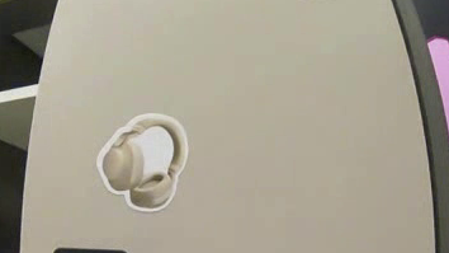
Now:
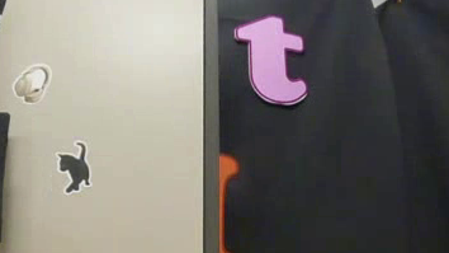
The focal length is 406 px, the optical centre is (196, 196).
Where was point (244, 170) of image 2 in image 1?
hidden
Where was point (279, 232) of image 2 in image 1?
out of view
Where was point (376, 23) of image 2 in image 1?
out of view
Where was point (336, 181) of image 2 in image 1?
out of view
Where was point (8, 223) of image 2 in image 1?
out of view
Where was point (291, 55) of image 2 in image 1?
out of view
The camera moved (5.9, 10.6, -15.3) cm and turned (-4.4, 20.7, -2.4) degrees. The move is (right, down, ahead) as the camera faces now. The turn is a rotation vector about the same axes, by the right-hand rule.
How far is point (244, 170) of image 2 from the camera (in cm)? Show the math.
Match in image 1: hidden, so can't triangulate
Estimated depth ≈ 90.5 cm
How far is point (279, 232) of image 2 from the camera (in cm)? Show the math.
Match in image 1: out of view, so can't triangulate
Estimated depth ≈ 88.3 cm
